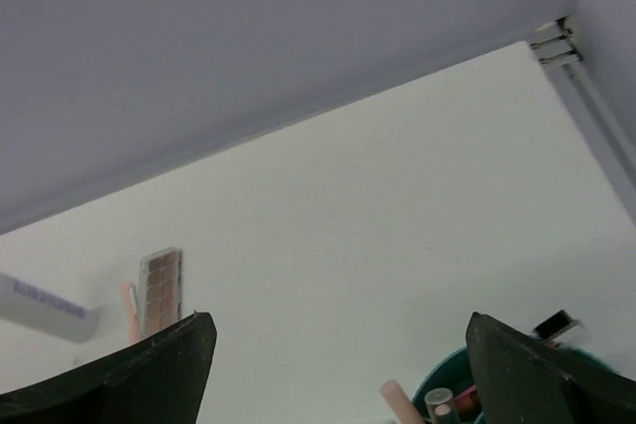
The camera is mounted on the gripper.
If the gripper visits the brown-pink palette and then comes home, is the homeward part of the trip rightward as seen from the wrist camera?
Yes
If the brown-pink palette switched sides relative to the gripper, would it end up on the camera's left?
No
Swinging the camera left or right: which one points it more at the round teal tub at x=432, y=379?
Right
